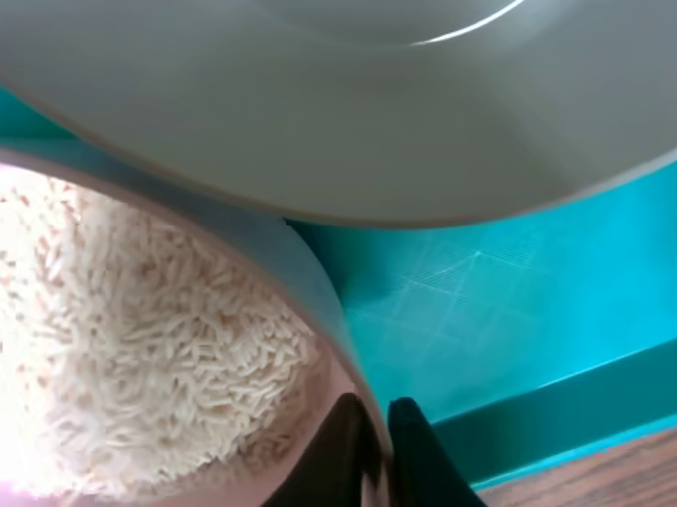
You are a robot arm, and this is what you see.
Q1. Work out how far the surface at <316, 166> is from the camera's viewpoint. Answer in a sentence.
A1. I'd estimate 6.2cm.

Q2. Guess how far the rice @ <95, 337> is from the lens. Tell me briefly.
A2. Close to 11.9cm.

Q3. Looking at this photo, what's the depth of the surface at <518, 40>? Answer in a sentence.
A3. I'd say 7.9cm.

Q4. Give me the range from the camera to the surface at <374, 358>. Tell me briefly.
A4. Maybe 12.8cm.

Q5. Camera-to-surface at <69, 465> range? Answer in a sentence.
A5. It's about 12.6cm away.

